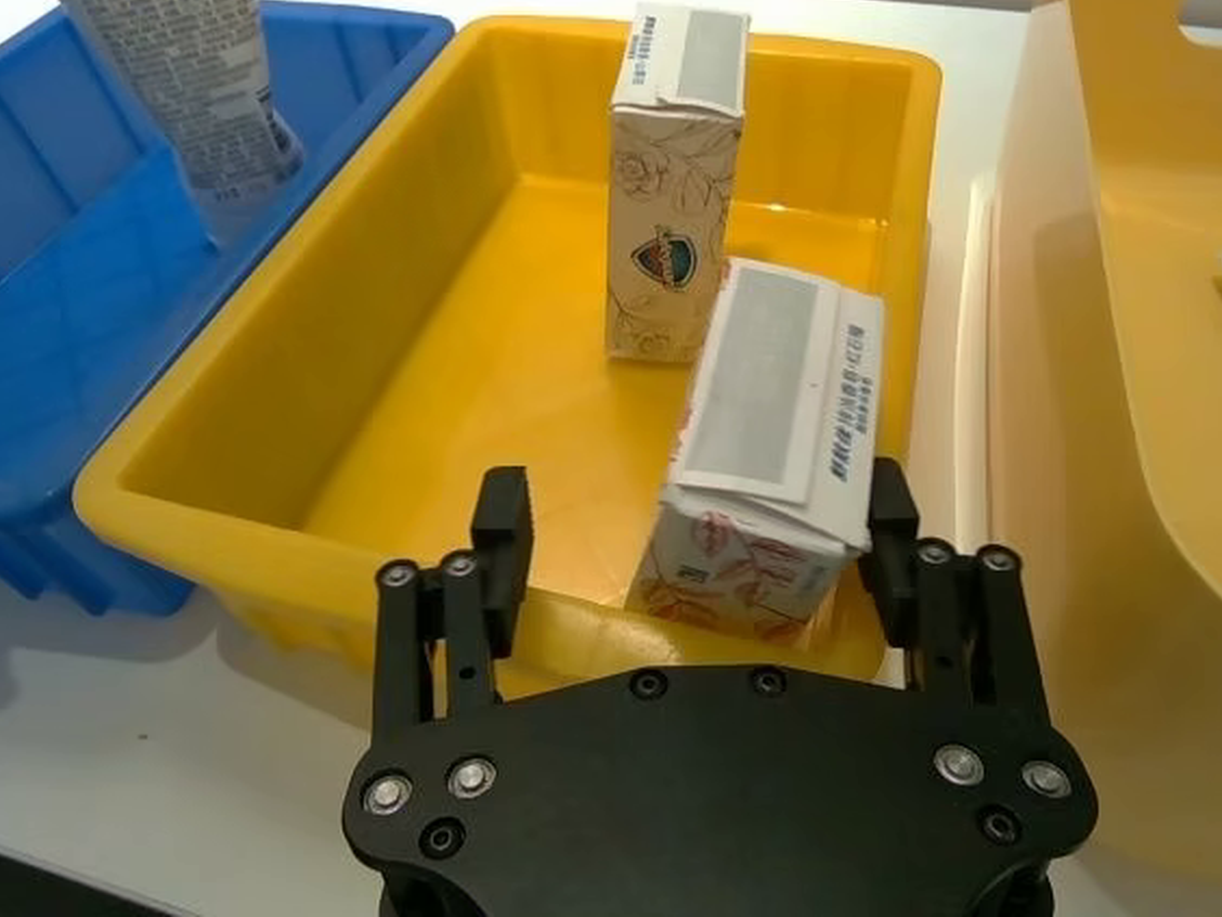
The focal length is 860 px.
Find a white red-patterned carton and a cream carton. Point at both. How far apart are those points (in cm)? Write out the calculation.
White red-patterned carton: pixel (770, 445), depth ≈ 14.7 cm
Cream carton: pixel (672, 181), depth ≈ 21.7 cm
Gap across the image ≈ 6.5 cm
Depth gap = 21.7 - 14.7 = 7.0 cm
Straight-line distance = sqrt(gap across the image^2 + depth gap^2) = sqrt(6.5^2 + 7.0^2) = 9.6 cm
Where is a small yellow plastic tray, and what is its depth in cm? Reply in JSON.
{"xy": [241, 441], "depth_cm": 22.2}
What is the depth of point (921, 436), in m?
0.272
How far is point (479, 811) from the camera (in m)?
0.105
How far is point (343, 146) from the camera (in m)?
0.265
